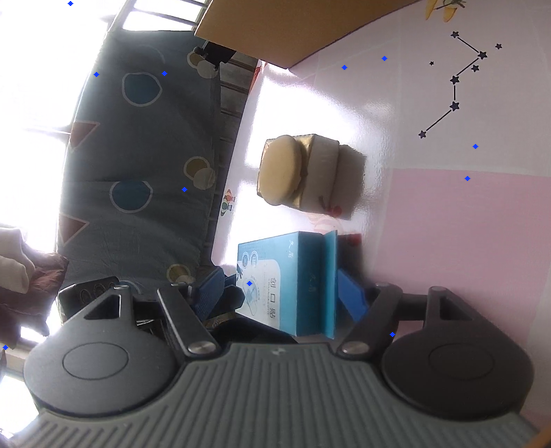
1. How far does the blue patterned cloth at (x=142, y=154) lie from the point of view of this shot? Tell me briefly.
Approximately 115.8 centimetres.
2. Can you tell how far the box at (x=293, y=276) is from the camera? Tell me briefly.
16.6 centimetres from the camera.
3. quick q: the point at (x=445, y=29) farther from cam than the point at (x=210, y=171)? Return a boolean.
false
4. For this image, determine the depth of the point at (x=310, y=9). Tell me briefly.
The point at (x=310, y=9) sits about 16.3 centimetres away.
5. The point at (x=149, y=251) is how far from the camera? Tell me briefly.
129.2 centimetres.
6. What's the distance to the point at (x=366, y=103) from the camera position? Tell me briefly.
About 17.8 centimetres.
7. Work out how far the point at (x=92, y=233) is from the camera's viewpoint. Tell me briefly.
Looks like 110.9 centimetres.
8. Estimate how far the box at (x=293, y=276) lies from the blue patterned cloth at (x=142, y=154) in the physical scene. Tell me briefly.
roughly 126.2 centimetres
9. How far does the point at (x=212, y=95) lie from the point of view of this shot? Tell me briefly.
Estimated at 127.2 centimetres.
